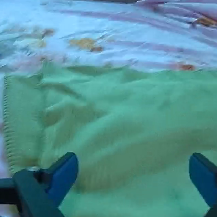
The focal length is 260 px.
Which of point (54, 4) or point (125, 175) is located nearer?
point (125, 175)

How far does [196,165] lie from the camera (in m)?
0.13

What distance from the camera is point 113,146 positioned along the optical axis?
22.9 cm

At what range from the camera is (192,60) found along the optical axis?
1.591 feet

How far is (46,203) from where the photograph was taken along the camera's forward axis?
78mm

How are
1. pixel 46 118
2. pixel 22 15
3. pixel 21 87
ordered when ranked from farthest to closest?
pixel 22 15
pixel 21 87
pixel 46 118

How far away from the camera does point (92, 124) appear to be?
0.25 m

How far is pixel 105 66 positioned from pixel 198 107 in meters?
0.15

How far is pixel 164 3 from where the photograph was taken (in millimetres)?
970

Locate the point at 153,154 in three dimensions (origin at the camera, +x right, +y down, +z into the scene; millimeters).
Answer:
(40, 41, 226)

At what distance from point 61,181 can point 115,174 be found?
0.268 feet

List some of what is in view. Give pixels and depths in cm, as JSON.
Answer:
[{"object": "green cloth", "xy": [159, 118], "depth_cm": 28.0}]

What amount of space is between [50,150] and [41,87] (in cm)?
11.0

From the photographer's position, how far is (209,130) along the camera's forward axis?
0.873 ft

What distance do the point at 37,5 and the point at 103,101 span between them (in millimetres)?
651

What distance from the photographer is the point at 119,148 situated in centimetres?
22.7

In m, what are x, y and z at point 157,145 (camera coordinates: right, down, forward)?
(0.046, 0.035, 0.239)

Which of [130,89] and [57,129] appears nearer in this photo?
[57,129]
